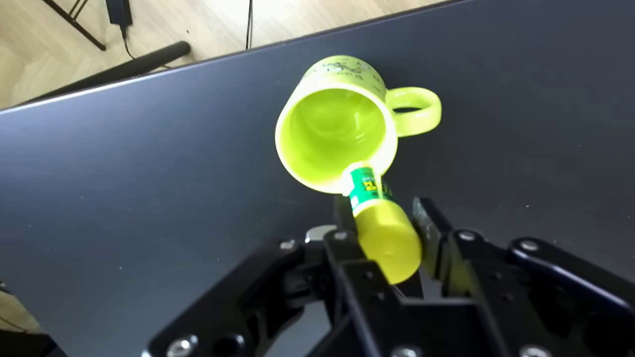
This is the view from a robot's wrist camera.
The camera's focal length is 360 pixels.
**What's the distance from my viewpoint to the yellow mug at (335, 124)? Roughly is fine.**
35 cm

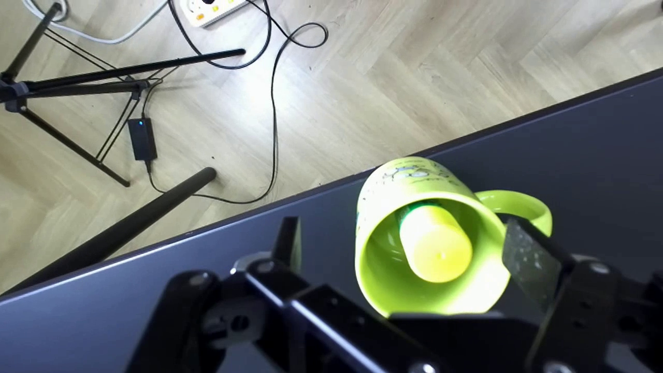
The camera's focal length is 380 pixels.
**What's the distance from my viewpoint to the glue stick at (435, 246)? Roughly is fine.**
18 cm

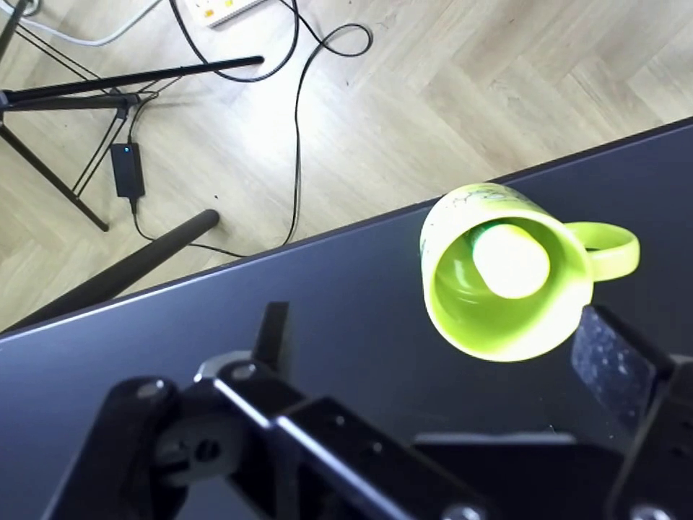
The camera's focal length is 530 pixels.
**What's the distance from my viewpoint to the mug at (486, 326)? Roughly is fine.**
31 cm

